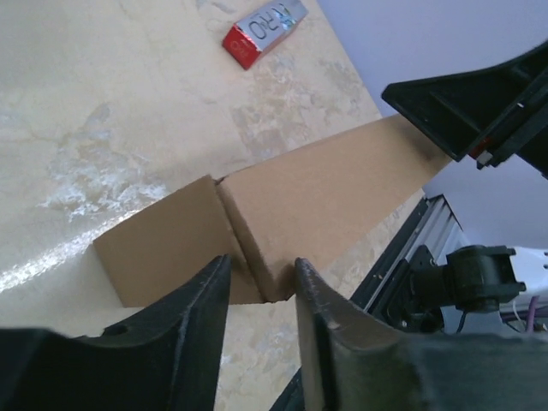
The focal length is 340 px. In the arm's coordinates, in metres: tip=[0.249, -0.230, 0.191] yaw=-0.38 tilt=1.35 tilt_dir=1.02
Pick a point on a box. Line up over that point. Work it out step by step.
Box: pixel (255, 34)
Going straight down, the gripper lands at: (261, 263)
Gap right in the picture: about 0.075 m
Gap up in the picture: about 0.356 m
Picture right, in the arm's axes = (cos(yaw), sin(yaw)) = (cos(-0.38), sin(-0.38)) = (0.929, -0.371)
Picture up, in the arm's axes = (-sin(yaw), cos(yaw)) = (0.371, 0.929)
Move = gap right * picture right + gap up * picture up = 0.075 * (0.929, -0.371) + 0.356 * (0.371, 0.929) = (0.202, 0.303) m
Goal = tip + move = (0.249, -0.230) + (0.202, 0.303) = (0.451, 0.073) m
Distance to move = sqrt(0.202^2 + 0.303^2) = 0.364 m
Lined up before the move (within 0.02 m)? 0.364 >= 0.02, so no
